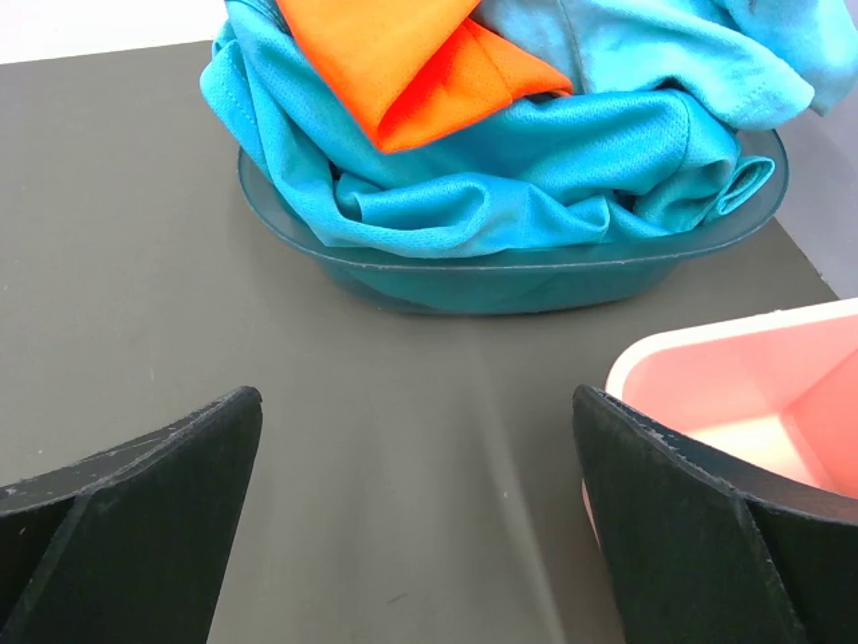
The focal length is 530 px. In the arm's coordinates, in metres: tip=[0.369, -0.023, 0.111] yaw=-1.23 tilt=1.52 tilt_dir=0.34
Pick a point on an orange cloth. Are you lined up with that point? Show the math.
Orange cloth: pixel (416, 70)
Going straight down, the gripper lands at: (426, 507)
Offset right in the image ≈ 0.001 m
Offset up in the image ≈ 0.084 m
Image right, in the arm's axes = (cos(yaw), sin(yaw)) = (cos(-1.23), sin(-1.23)) = (0.334, -0.942)
Image up, in the arm's axes = (-sin(yaw), cos(yaw)) = (0.942, 0.334)
Move = offset right * image right + offset up * image up = 0.001 * (0.334, -0.942) + 0.084 * (0.942, 0.334) = (0.079, 0.027) m
Goal = tip + move = (0.369, -0.023) + (0.079, 0.027) = (0.448, 0.004) m
Length of the move = sqrt(0.079^2 + 0.027^2) = 0.083 m
Lined up (within 0.02 m)? 0.083 >= 0.02, so no
